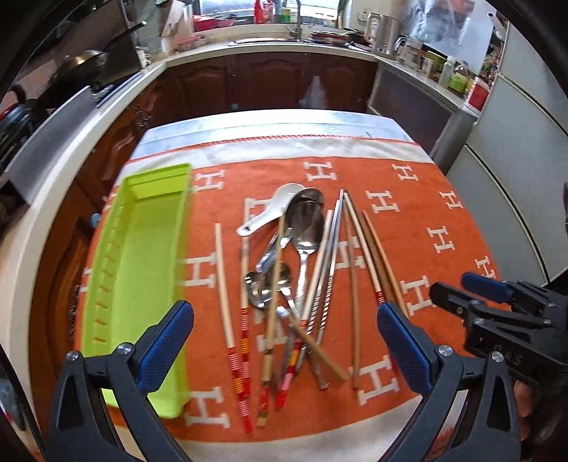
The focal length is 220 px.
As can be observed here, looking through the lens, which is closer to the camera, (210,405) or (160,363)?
(160,363)

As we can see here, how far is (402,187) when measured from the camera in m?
0.33

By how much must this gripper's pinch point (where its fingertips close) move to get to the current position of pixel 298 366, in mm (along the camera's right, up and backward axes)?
(15, -80, -48)

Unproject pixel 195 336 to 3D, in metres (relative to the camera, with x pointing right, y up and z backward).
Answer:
(-0.090, -0.098, -0.198)

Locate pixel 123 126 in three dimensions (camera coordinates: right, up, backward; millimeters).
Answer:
(-462, 333, -439)

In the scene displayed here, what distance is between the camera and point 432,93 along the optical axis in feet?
1.83

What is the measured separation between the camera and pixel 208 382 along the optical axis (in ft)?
0.57

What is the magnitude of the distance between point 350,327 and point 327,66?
46.58 inches

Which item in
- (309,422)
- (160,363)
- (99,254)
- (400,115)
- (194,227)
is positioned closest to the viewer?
(160,363)

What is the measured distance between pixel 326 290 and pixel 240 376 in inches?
5.01

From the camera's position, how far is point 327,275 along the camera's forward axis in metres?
0.24

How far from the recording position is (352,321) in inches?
8.38

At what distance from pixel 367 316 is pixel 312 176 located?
0.22 metres

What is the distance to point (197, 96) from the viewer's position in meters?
0.86

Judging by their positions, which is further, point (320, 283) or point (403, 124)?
point (403, 124)

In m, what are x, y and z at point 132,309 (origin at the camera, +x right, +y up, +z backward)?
(-0.176, -0.079, -0.202)

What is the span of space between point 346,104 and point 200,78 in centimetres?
81.2

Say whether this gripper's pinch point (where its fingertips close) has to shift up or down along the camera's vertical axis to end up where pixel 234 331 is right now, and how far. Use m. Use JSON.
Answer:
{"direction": "down", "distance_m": 0.055}

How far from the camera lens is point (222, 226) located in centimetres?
27.2

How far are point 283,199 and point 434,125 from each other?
79.7 cm

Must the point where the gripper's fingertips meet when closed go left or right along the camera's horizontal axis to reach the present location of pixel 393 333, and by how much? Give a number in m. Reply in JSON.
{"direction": "right", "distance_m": 0.052}

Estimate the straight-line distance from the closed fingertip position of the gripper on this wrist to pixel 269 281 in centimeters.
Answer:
9.1

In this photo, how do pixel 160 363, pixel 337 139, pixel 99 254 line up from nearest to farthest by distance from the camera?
1. pixel 160 363
2. pixel 99 254
3. pixel 337 139

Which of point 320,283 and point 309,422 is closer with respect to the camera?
point 309,422

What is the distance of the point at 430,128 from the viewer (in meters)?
0.65

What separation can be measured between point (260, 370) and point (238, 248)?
139 millimetres

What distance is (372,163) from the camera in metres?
0.36
